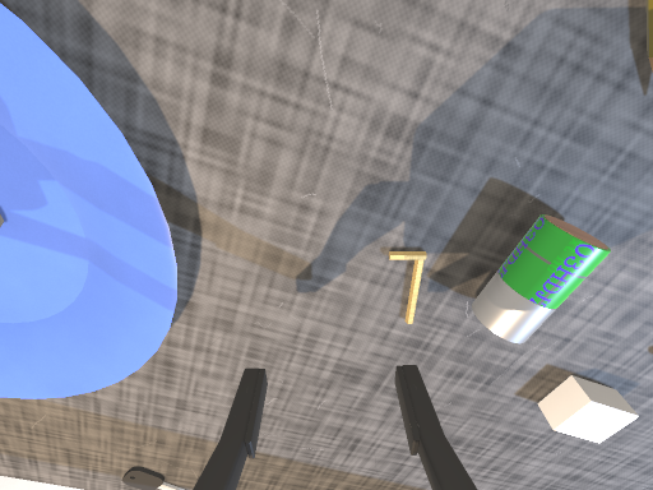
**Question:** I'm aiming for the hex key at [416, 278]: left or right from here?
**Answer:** right

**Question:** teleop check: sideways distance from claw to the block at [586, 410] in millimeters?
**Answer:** 137 mm to the right

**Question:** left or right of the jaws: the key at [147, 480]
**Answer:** left

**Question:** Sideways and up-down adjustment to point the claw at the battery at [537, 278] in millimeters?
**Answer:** 80 mm to the right / 36 mm up

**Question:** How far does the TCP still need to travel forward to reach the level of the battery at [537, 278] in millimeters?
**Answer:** 14 mm

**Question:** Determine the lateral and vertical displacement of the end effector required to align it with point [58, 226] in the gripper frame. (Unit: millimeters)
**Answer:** 116 mm to the left / 48 mm up

